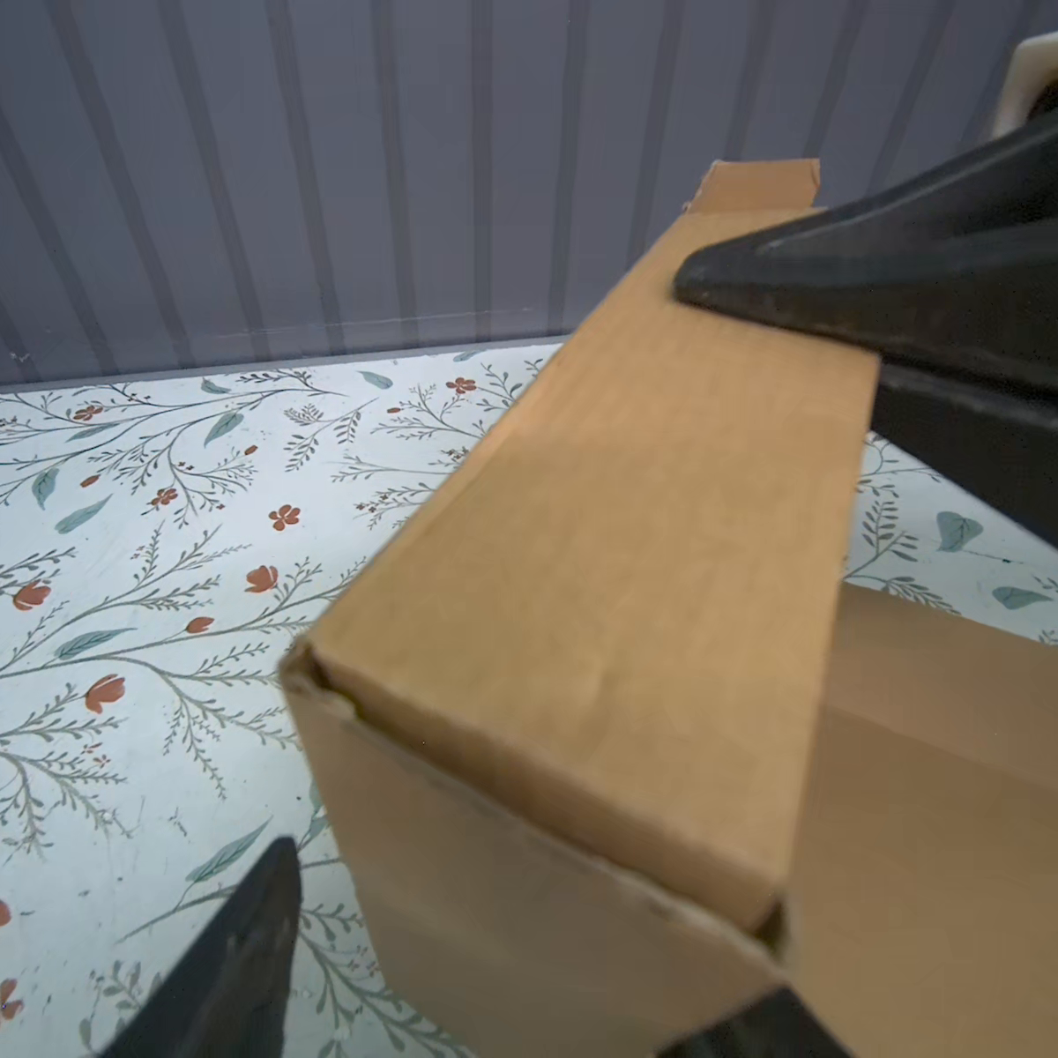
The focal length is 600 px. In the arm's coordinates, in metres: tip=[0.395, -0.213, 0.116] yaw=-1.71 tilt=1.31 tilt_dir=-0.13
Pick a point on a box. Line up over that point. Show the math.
Box: at (633, 887)
Where the gripper would land: (461, 873)
Gap right in the image ~ 0.015 m
Gap up in the image ~ -0.018 m
Image right, in the arm's axes = (cos(yaw), sin(yaw)) = (cos(-1.71), sin(-1.71)) = (-0.139, -0.990)
Image up, in the arm's axes = (-sin(yaw), cos(yaw)) = (0.990, -0.139)
Move = gap right * image right + gap up * image up = 0.015 * (-0.139, -0.990) + (-0.018) * (0.990, -0.139) = (-0.020, -0.012) m
New position = tip + move = (0.395, -0.213) + (-0.020, -0.012) = (0.375, -0.225) m
Length of the move = sqrt((-0.020)**2 + (-0.012)**2) = 0.023 m
Already lined up (within 0.02 m)? 0.023 >= 0.02, so no
